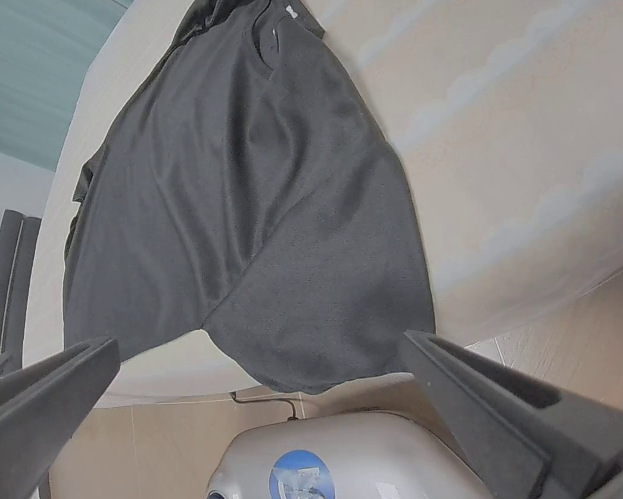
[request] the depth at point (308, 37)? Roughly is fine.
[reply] About 18 centimeters.
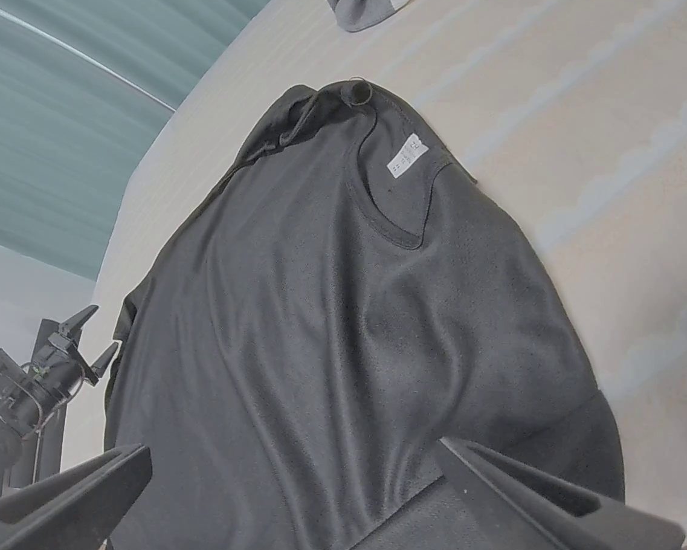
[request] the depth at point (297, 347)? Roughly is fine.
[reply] About 21 centimeters.
